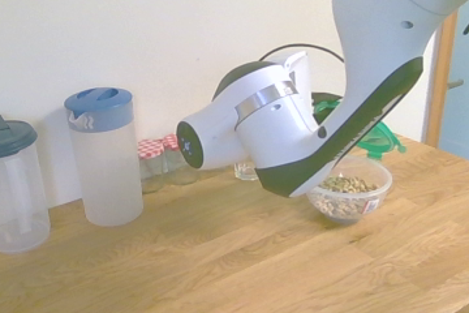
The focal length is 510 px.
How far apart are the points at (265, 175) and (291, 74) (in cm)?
22.4
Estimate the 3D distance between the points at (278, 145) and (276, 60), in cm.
21.3
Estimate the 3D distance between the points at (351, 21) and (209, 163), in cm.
27.8
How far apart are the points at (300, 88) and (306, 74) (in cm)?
2.5
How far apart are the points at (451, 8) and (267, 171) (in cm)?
27.3
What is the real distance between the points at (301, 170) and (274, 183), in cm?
4.1
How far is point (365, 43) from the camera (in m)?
0.49
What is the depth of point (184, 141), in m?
0.71
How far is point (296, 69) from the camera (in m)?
0.80
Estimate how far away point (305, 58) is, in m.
0.81
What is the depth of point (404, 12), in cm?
45.7
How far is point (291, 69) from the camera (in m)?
0.79
